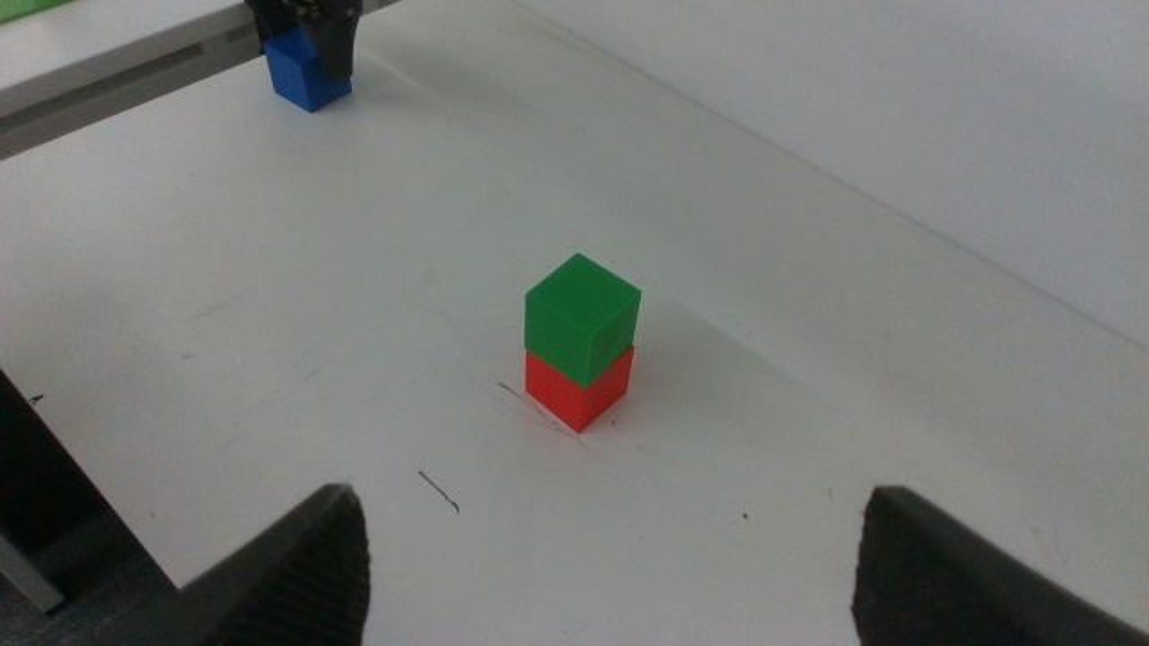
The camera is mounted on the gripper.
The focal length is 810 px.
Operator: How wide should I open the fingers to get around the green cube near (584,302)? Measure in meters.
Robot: roughly 0.070 meters
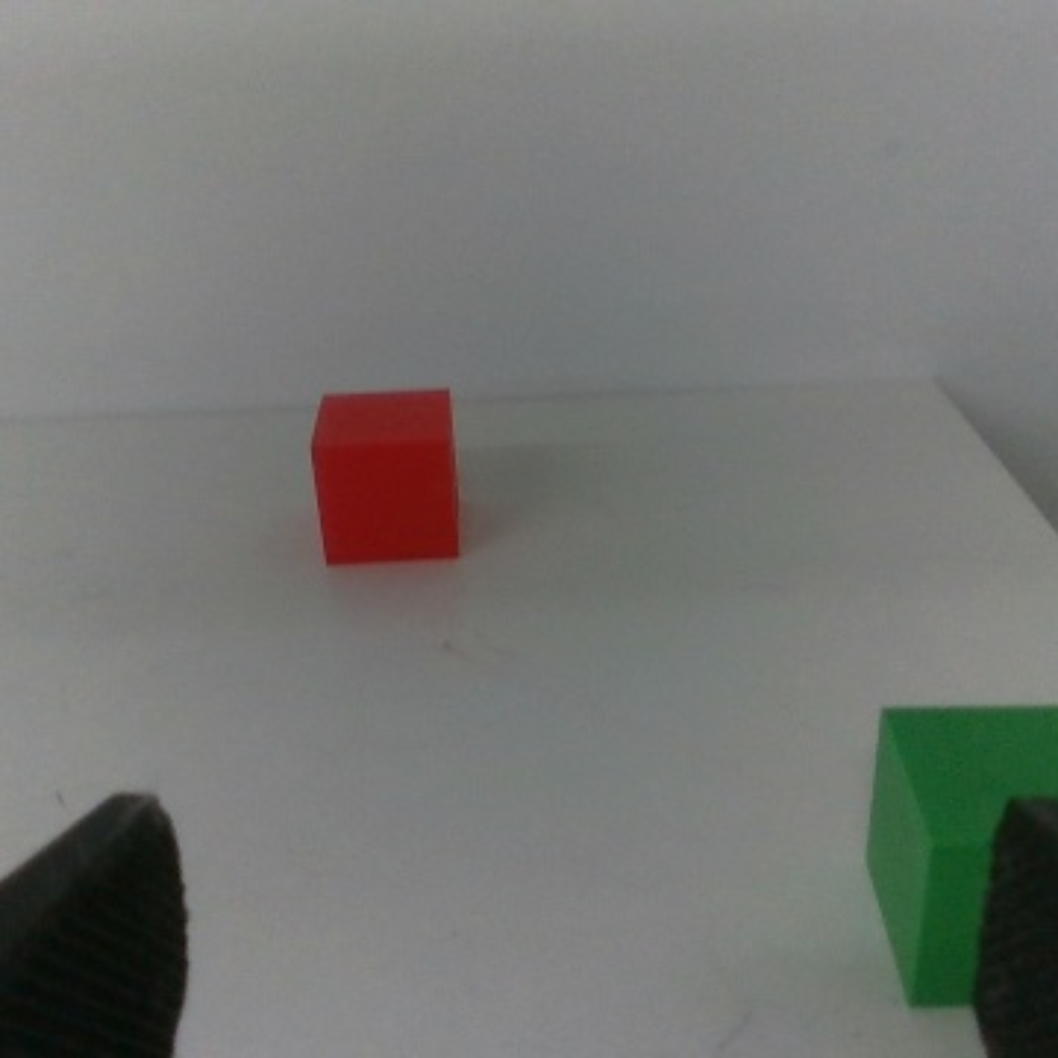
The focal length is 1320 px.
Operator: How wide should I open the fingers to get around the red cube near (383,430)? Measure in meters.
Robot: roughly 0.052 meters
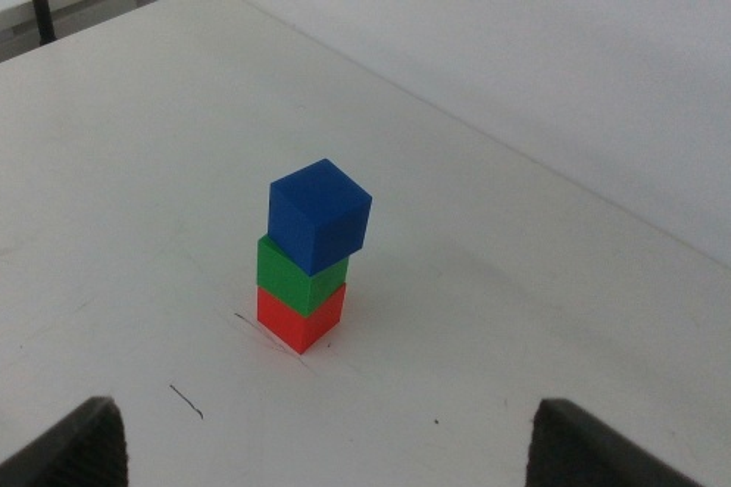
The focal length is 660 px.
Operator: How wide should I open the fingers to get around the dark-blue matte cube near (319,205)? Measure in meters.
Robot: roughly 0.072 meters
